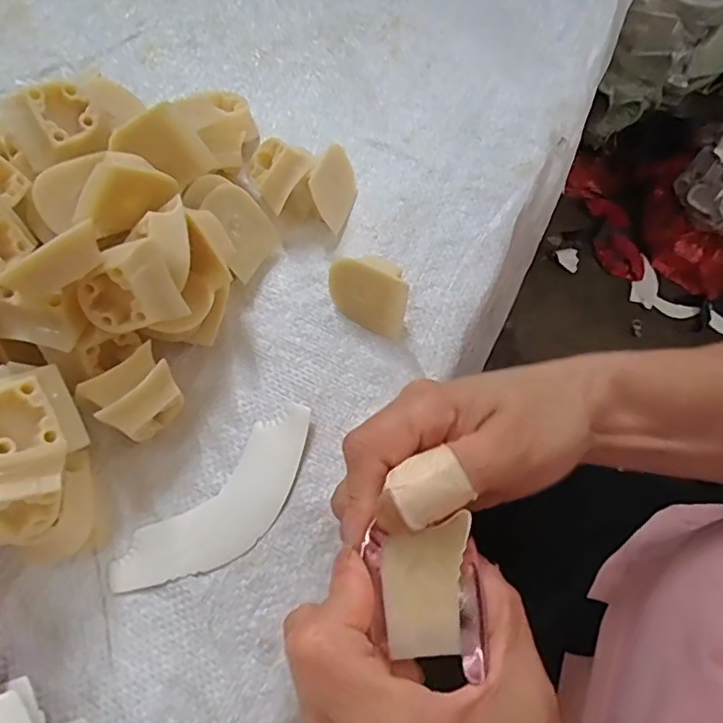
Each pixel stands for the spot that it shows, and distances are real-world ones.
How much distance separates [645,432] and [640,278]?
1035 mm

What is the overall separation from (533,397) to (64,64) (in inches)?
15.50

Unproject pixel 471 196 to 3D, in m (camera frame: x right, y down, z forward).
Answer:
(0.069, -0.103, 0.353)

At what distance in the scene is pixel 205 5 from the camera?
42.4 cm

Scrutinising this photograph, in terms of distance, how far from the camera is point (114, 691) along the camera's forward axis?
0.795 ft

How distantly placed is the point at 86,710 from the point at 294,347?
188 millimetres

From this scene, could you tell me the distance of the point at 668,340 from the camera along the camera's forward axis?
1.14 metres

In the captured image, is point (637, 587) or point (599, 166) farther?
point (599, 166)

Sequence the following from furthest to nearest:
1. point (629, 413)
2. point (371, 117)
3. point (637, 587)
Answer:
point (371, 117), point (637, 587), point (629, 413)

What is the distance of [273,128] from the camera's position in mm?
375

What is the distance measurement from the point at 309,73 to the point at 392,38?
0.07m

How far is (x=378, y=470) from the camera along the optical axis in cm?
19.2

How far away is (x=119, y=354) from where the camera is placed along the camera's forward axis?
0.954 ft

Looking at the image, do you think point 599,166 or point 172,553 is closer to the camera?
point 172,553

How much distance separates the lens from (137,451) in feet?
0.94

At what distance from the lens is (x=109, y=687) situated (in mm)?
243

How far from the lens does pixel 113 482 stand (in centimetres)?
28.0

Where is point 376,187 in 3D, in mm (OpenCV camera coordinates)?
(10, -109, 356)

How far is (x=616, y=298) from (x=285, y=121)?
97.0 centimetres

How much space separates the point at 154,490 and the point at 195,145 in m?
0.17

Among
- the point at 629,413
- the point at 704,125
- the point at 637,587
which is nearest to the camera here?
the point at 629,413

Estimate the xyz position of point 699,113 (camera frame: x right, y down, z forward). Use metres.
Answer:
(0.655, -0.482, 1.099)

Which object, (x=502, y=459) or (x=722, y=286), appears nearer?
(x=502, y=459)
